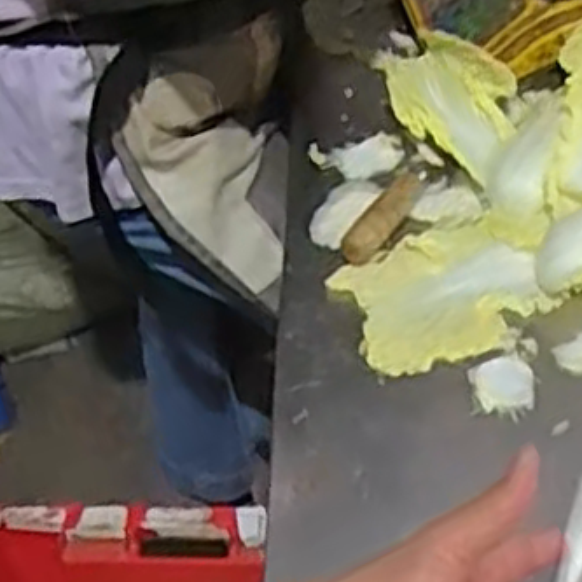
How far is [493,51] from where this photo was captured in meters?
0.854

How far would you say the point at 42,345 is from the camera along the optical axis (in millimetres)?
1797

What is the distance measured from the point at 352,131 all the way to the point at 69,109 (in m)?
0.218

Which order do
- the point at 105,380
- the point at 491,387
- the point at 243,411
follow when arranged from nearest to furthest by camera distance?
the point at 491,387, the point at 243,411, the point at 105,380

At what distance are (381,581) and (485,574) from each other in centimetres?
6.6

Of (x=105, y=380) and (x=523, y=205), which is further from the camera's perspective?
(x=105, y=380)

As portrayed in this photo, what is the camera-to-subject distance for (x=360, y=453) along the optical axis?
2.267 feet

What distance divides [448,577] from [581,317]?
0.309 metres

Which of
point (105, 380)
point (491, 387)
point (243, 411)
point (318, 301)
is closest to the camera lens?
point (491, 387)

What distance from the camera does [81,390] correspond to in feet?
5.878

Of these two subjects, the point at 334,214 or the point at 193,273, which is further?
the point at 193,273

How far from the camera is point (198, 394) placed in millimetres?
1417

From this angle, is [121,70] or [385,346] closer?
[385,346]

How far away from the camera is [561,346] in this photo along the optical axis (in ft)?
2.333

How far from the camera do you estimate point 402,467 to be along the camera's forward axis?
0.688 m

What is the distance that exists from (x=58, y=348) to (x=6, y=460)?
194 millimetres

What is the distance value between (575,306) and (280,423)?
0.681ft

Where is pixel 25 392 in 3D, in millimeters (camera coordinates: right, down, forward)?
(-418, 160, 1846)

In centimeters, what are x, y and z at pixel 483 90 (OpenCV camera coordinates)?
(14.9, -15.6, 85.6)

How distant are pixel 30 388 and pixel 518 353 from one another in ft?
4.166

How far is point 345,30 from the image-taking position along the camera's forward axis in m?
1.005

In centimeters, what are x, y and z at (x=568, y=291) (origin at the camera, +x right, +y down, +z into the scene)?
(18.5, 0.0, 73.2)

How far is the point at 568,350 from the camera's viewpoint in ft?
2.324
